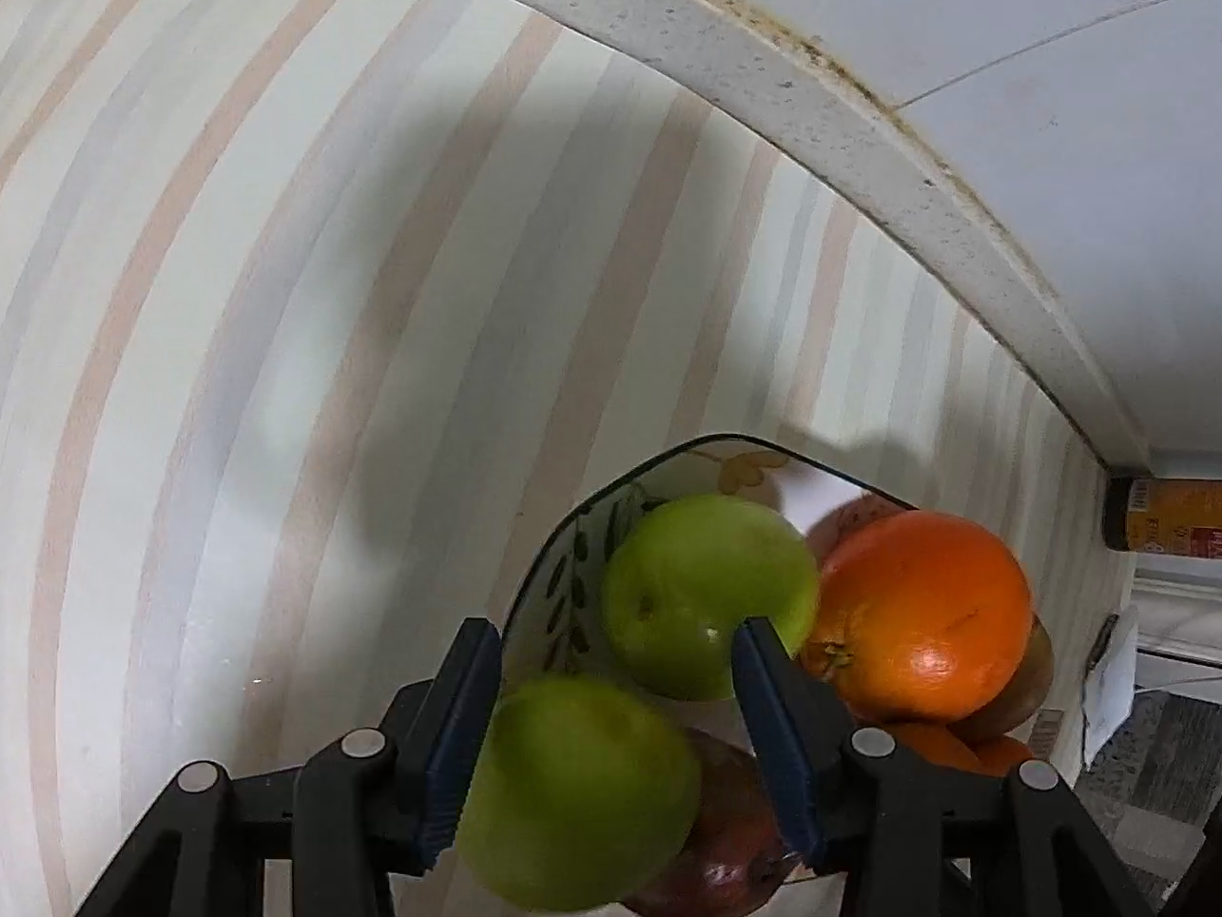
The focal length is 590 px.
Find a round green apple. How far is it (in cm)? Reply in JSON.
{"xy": [706, 563], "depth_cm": 13.2}
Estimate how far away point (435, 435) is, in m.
0.160
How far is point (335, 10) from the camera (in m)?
0.134
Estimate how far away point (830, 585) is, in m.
0.175
